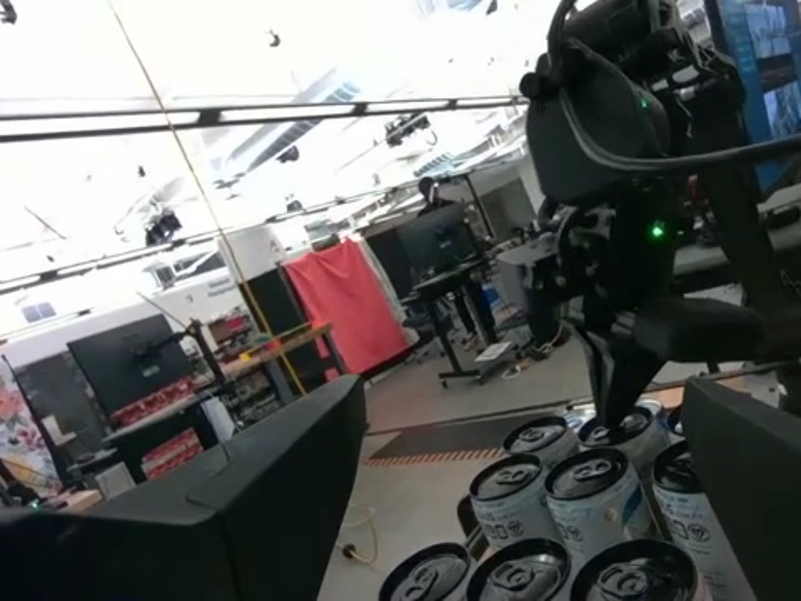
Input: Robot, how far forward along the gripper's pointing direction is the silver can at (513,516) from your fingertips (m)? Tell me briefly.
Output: 0.178 m.
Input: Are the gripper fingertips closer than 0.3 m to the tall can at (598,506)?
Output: yes
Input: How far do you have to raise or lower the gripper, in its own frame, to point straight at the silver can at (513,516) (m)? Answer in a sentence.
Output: Move the gripper 0.186 m down.
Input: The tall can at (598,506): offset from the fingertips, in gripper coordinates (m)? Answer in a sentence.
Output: Move 0.058 m right, 0.154 m down and 0.150 m forward.
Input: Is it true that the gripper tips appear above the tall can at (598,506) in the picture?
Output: Yes.
